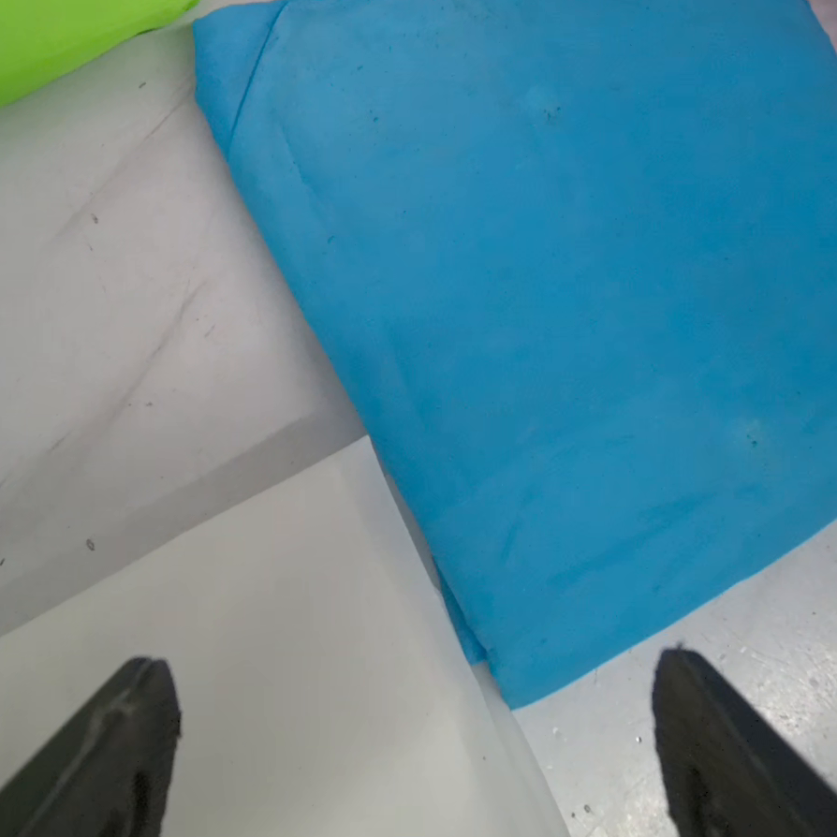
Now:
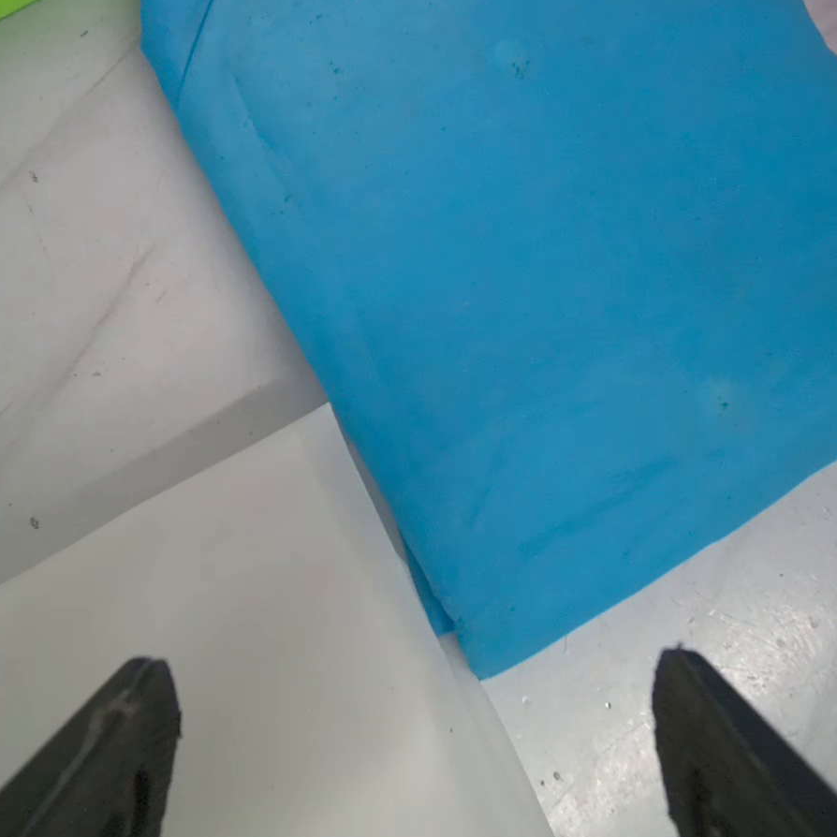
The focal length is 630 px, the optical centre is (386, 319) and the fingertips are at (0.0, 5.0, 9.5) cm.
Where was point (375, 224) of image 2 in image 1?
[413, 264]
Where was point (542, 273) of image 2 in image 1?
[573, 312]
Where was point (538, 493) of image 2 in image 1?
[569, 527]
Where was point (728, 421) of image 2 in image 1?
[757, 459]
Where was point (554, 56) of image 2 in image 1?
[585, 102]
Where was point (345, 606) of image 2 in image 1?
[374, 629]
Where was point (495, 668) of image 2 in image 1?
[526, 698]
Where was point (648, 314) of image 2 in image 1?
[676, 352]
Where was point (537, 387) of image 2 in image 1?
[569, 422]
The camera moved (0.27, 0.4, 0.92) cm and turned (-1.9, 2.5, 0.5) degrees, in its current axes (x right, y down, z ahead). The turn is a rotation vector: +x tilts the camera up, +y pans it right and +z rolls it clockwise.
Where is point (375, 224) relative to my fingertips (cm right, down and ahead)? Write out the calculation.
In image 1: (413, 264)
Lens distortion: small, but non-square pixels can throw off triangulation
Depth ~ 19.5 cm
Right of the camera = (x - centre x) * depth / focal length = (375 - 386) * 19.5 / 630 = -0.3 cm
Down from the camera = (y - centre y) * depth / focal length = (224 - 319) * 19.5 / 630 = -2.9 cm
From the fingertips = (right, down, depth) - fingertips = (-0.3, -2.9, 19.5) - (0.0, 5.0, 9.5) = (-0.3, -7.9, 10.0) cm
Between the fingers? no
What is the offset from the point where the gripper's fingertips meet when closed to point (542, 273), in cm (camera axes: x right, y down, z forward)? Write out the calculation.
In image 1: (573, 312)
Lens distortion: small, but non-square pixels can throw off triangulation
Depth ~ 19.5 cm
Right of the camera = (x - centre x) * depth / focal length = (542 - 386) * 19.5 / 630 = 4.8 cm
Down from the camera = (y - centre y) * depth / focal length = (273 - 319) * 19.5 / 630 = -1.4 cm
From the fingertips = (right, down, depth) - fingertips = (4.8, -1.4, 19.5) - (0.0, 5.0, 9.5) = (4.8, -6.4, 10.0) cm
Between the fingers? no
